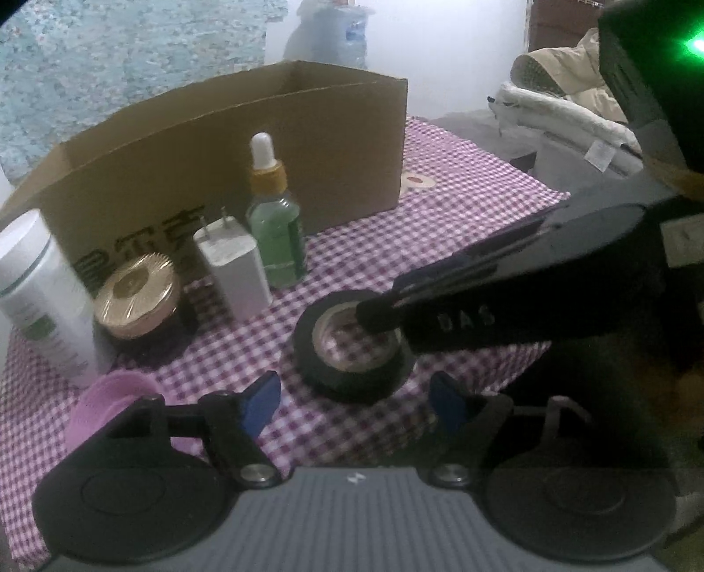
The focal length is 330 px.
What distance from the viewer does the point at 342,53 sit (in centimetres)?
112.6

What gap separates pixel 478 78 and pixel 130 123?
2.434 meters

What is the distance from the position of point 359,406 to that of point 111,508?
12.7 centimetres

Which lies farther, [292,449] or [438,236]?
[438,236]

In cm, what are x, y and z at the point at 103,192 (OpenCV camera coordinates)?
(-14.3, -6.1, 13.9)

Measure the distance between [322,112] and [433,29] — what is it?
2.018m

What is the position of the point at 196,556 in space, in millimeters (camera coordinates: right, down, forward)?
(-23, 38, 33)

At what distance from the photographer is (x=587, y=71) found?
1.542 ft

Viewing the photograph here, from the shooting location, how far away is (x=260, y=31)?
102.4 centimetres

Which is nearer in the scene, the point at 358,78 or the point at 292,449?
the point at 292,449

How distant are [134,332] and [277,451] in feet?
0.320

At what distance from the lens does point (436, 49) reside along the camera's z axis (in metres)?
1.539

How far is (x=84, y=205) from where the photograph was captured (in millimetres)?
135

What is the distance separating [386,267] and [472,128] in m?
2.096

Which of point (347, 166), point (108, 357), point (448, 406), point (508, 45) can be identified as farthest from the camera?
point (508, 45)

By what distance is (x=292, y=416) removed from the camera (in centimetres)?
15.1

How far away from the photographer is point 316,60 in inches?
47.36

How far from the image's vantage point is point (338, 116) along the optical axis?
19.0 centimetres

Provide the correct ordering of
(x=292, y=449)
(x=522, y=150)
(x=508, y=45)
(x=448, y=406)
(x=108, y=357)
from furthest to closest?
(x=508, y=45)
(x=522, y=150)
(x=108, y=357)
(x=292, y=449)
(x=448, y=406)

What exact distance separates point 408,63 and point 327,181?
185.6cm

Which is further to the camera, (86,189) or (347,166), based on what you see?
(347,166)

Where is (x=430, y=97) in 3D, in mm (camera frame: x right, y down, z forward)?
(493, -1296, 1775)

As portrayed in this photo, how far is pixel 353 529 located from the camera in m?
0.044
